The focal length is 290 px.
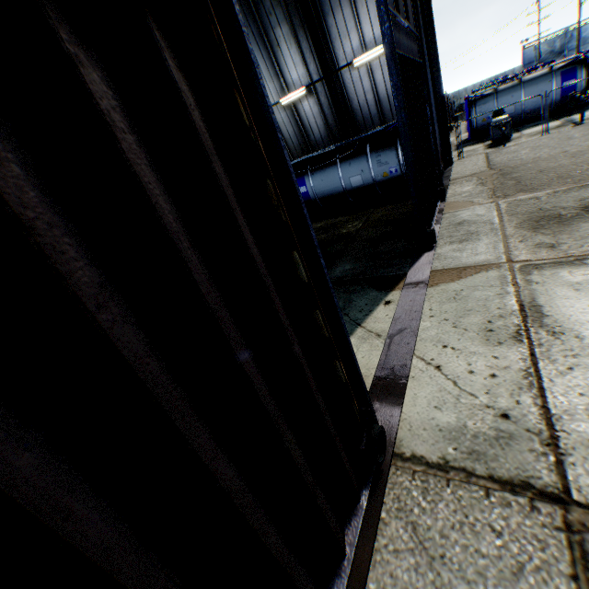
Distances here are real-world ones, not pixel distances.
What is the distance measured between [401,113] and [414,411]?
6.09m

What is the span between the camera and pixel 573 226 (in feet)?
20.4

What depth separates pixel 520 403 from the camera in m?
3.38

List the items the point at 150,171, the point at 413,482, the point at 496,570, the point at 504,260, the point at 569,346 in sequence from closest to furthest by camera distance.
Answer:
the point at 150,171 → the point at 496,570 → the point at 413,482 → the point at 569,346 → the point at 504,260

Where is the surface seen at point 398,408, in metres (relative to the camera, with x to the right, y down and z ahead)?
(1.35, 1.48, 3.83)

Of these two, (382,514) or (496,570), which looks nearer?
(496,570)

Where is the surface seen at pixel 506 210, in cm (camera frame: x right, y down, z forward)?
(584, -232, 811)

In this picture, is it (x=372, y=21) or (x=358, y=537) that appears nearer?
(x=358, y=537)

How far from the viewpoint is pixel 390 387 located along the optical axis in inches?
164

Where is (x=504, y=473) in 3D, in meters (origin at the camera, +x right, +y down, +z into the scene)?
(2.04, 1.73, 2.85)

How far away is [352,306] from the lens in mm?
6566

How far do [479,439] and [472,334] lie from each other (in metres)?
1.82

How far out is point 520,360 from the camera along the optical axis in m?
3.88

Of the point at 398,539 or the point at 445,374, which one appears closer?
the point at 398,539

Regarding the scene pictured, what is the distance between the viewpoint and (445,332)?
480 centimetres

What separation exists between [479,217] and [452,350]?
568cm

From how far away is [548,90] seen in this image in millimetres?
19516

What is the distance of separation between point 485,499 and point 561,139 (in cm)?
1585

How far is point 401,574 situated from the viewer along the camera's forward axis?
97.8 inches

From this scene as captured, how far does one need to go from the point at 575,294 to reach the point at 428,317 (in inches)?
82.9

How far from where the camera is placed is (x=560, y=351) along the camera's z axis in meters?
3.78

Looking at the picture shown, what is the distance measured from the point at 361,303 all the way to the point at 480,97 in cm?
2403

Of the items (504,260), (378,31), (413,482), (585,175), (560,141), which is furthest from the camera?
(378,31)
